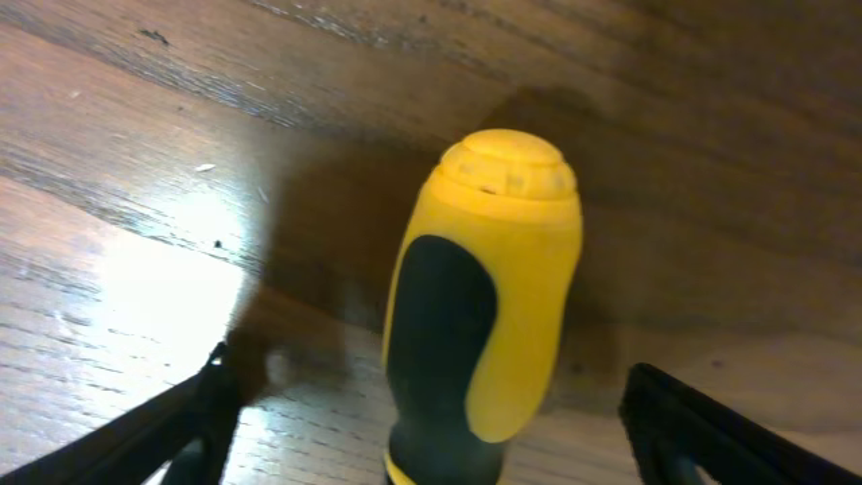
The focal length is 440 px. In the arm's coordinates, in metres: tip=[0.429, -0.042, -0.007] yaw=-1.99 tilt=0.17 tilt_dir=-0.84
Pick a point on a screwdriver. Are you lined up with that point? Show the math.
Screwdriver: pixel (489, 253)
Spot straight below the gripper: (426, 401)
Gap right in the image ≈ 0.007 m
Gap up in the image ≈ 0.040 m
Image right, in the arm's axes = (cos(yaw), sin(yaw)) = (cos(-1.99), sin(-1.99)) = (-0.407, -0.913)
Image up, in the arm's axes = (-sin(yaw), cos(yaw)) = (0.913, -0.407)
Move = gap right · image right + gap up · image up = 0.007 · (-0.407, -0.913) + 0.040 · (0.913, -0.407) = (0.034, -0.023) m
Target = tip + move = (0.429, -0.042) + (0.034, -0.023) = (0.463, -0.065) m
Distance to move = √(0.034² + (-0.023)²) = 0.041 m
Lined up (within 0.02 m)? 0.041 ≥ 0.02, so no
